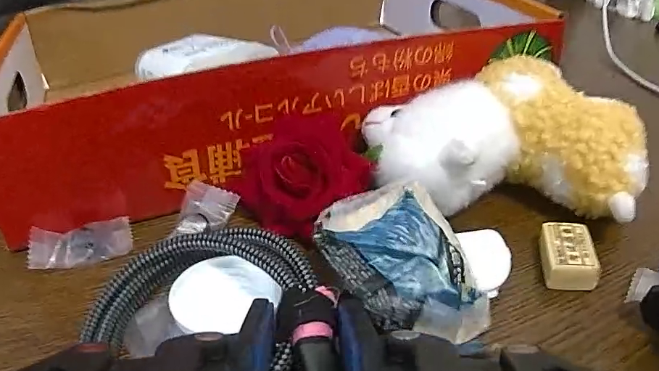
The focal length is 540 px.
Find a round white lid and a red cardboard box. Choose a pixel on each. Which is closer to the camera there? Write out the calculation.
Round white lid: pixel (211, 296), depth: about 18.1 cm
Red cardboard box: pixel (70, 142), depth: about 21.8 cm
Depths: 18.1 < 21.8
Answer: round white lid
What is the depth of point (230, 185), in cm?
25.8
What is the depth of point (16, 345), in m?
0.19
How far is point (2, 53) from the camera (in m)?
0.29
